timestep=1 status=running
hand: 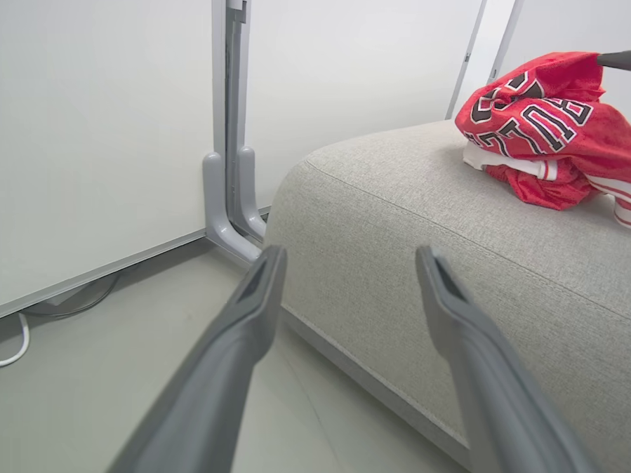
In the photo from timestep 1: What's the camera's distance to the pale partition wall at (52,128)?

approximately 48.1 cm

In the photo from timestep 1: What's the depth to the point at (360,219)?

approximately 38.9 cm

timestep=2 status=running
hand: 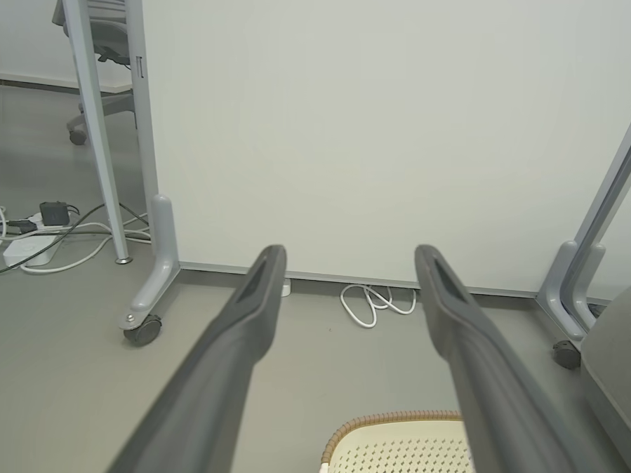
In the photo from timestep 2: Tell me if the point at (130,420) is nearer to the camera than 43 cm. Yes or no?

no

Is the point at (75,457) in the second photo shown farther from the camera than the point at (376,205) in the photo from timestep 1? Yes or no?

yes

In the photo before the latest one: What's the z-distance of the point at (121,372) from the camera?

approximately 55.0 cm

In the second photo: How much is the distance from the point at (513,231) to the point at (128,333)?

approximately 85.7 cm

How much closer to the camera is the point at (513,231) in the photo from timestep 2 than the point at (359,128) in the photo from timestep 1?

24.9 cm

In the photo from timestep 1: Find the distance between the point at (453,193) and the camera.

approximately 36.7 cm

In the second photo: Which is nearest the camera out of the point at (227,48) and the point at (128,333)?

the point at (227,48)

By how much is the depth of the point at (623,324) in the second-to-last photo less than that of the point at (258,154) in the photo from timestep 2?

46.3 cm

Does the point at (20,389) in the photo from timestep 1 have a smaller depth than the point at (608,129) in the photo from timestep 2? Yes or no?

yes

